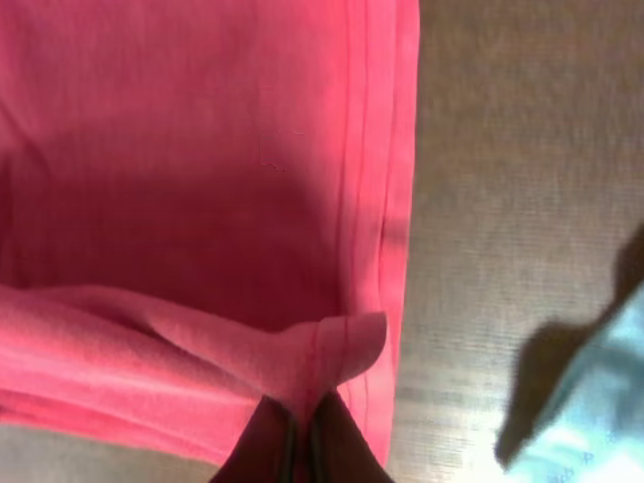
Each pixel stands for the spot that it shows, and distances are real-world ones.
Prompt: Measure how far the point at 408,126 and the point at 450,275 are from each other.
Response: 5.5 centimetres

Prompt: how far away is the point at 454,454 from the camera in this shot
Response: 17.1 centimetres

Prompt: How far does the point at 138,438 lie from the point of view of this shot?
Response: 18.3 centimetres

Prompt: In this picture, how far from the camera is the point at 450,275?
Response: 15.8 centimetres

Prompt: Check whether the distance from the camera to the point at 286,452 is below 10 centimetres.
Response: yes

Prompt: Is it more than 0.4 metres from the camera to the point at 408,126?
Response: no

